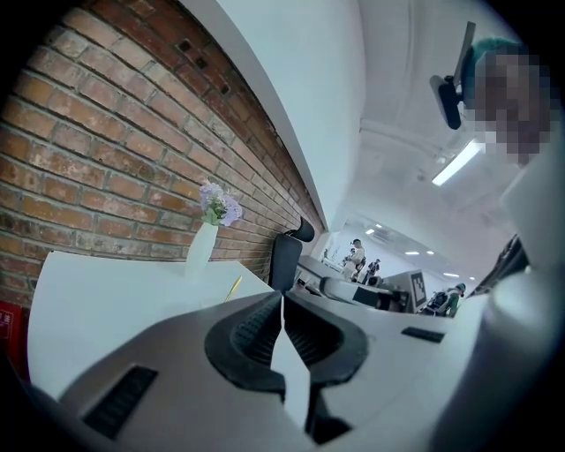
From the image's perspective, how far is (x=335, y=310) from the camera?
0.243 feet

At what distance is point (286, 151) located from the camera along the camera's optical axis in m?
0.73

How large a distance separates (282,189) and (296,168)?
191mm

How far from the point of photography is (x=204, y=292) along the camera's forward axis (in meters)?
0.39

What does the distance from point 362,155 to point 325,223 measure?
1795 mm

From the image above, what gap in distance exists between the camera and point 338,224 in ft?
10.00

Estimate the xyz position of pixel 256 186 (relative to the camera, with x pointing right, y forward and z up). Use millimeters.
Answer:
(-134, 667, 205)

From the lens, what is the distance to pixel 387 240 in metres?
4.23

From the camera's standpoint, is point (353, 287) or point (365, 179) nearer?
point (353, 287)

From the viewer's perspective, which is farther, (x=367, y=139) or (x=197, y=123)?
(x=367, y=139)

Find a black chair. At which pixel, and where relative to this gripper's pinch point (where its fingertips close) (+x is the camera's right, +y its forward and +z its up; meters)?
[284,257], offset (0.010, 0.935, -0.196)

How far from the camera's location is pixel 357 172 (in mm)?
2953

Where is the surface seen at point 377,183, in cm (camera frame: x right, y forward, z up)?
(230.6, 276.0, 104.7)

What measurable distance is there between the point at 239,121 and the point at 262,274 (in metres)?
1.18

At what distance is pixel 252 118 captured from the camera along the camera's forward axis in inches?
17.92

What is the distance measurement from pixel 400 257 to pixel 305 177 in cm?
547.4

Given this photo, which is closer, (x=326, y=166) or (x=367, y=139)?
(x=326, y=166)

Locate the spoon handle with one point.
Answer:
(234,286)

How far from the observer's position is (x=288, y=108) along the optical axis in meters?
0.40
